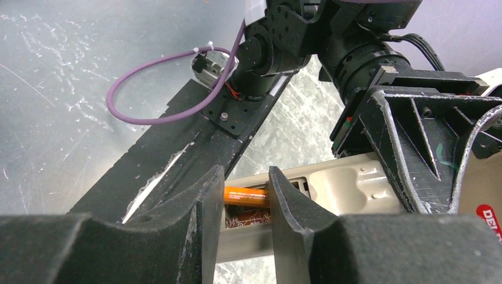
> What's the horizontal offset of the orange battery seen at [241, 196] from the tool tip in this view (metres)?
left: 0.002
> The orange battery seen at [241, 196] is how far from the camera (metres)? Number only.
0.142
